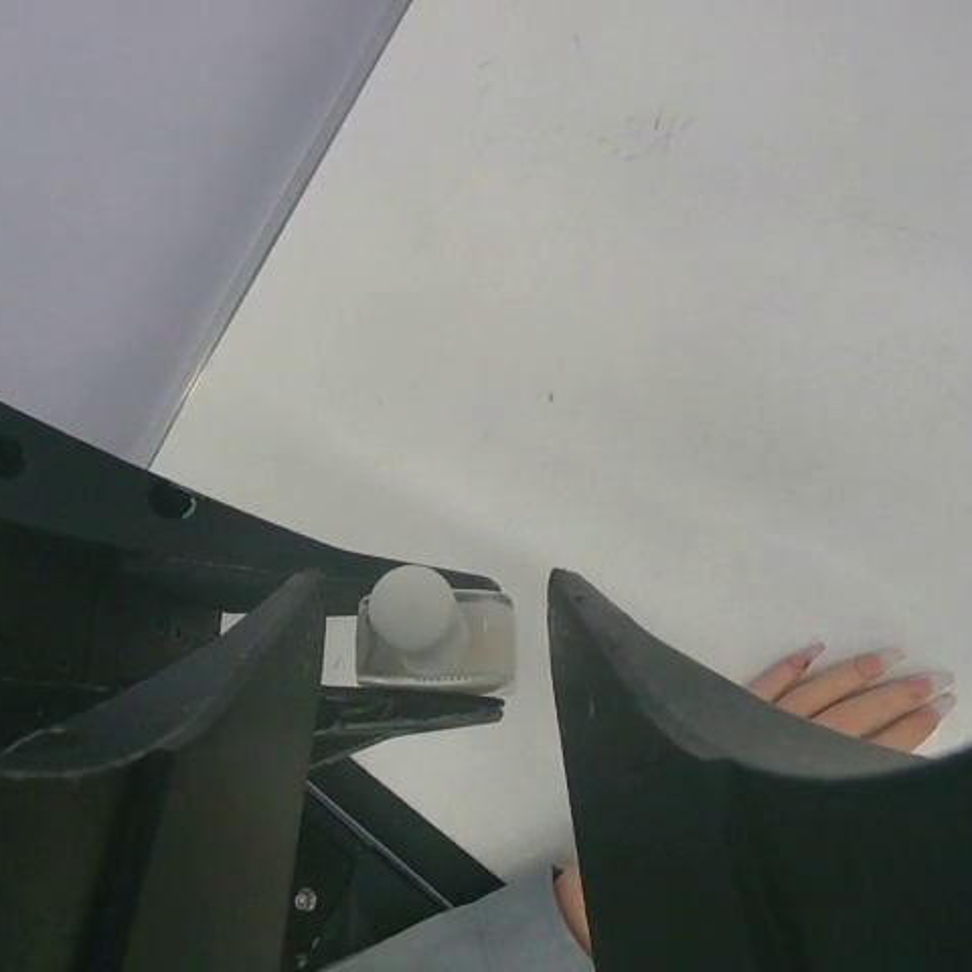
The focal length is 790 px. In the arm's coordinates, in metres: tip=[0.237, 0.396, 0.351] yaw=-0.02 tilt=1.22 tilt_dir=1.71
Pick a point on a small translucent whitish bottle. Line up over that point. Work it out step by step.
Small translucent whitish bottle: at (428, 636)
Spot straight below the gripper: (477, 606)
Gap right in the image ≈ -0.008 m
Gap up in the image ≈ -0.007 m
Image right, in the arm's axes = (cos(yaw), sin(yaw)) = (cos(-0.02), sin(-0.02)) = (1.000, -0.020)
Image up, in the arm's axes = (-sin(yaw), cos(yaw)) = (0.020, 1.000)
Move = gap right * image right + gap up * image up = -0.008 * (1.000, -0.020) + (-0.007) * (0.020, 1.000) = (-0.008, -0.007) m
Goal = tip + move = (0.237, 0.396) + (-0.008, -0.007) = (0.229, 0.389) m
Distance to move = sqrt((-0.008)^2 + (-0.007)^2) = 0.011 m
Lined up to begin with (within 0.02 m)? 0.011 < 0.02, so yes
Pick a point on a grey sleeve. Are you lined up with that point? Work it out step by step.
Grey sleeve: at (513, 930)
Spot straight below the gripper: (477, 606)
Gap right in the image ≈ -0.092 m, ignoring height (the point only appears right of the landing spot because of the viewpoint)
Gap up in the image ≈ -0.119 m
Image right, in the arm's axes = (cos(yaw), sin(yaw)) = (cos(-0.02), sin(-0.02)) = (1.000, -0.020)
Image up, in the arm's axes = (-sin(yaw), cos(yaw)) = (0.020, 1.000)
Move = gap right * image right + gap up * image up = -0.092 * (1.000, -0.020) + (-0.119) * (0.020, 1.000) = (-0.094, -0.117) m
Goal = tip + move = (0.237, 0.396) + (-0.094, -0.117) = (0.143, 0.279) m
Distance to move = sqrt((-0.094)^2 + (-0.117)^2) = 0.150 m
Lined up (within 0.02 m)? 0.150 >= 0.02, so no
